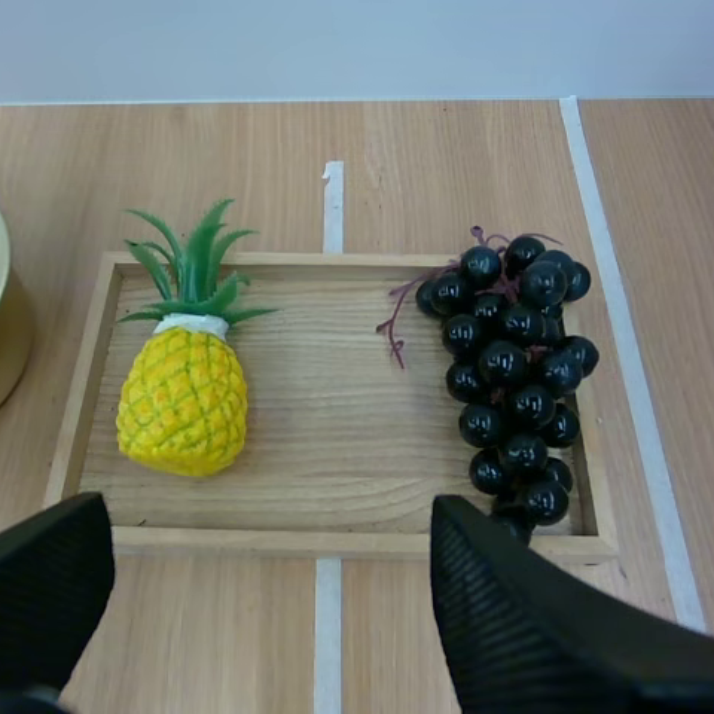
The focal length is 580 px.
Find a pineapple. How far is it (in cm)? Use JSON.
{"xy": [180, 415], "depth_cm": 24.0}
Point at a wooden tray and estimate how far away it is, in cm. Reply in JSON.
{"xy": [353, 445], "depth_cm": 29.1}
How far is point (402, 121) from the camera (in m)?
0.40
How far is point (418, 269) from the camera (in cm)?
32.1
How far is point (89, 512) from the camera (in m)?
0.11
